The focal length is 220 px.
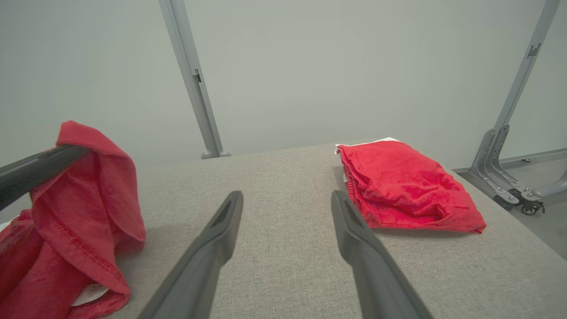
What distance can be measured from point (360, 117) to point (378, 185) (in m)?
0.542

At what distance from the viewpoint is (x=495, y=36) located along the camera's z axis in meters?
0.605

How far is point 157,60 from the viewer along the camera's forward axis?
60.1cm

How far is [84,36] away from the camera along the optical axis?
0.550 metres

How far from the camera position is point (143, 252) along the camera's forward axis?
251 millimetres

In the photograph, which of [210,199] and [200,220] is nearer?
[200,220]

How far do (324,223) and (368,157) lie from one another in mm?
109

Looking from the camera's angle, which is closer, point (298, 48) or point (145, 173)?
point (145, 173)

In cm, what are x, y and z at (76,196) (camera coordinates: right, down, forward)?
(-16.4, 1.4, 17.0)

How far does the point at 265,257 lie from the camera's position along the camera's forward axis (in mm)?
235

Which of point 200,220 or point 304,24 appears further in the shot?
point 304,24

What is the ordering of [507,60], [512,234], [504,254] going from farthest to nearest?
[507,60] > [512,234] > [504,254]

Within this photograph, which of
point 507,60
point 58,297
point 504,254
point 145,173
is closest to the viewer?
point 58,297

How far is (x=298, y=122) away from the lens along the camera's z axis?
2.373ft

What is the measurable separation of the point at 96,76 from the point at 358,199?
0.779 meters

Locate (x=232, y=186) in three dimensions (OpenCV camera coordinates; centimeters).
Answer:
(-8.1, 1.4, 35.0)

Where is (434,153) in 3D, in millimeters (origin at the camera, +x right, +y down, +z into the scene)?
(578, -92, 827)

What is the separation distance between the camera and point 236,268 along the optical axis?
22.7 centimetres

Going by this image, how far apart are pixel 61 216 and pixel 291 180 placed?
264mm

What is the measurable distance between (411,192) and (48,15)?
2.964 feet

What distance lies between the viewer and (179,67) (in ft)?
2.021

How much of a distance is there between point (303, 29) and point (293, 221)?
1.778ft

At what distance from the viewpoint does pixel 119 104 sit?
2.153 ft
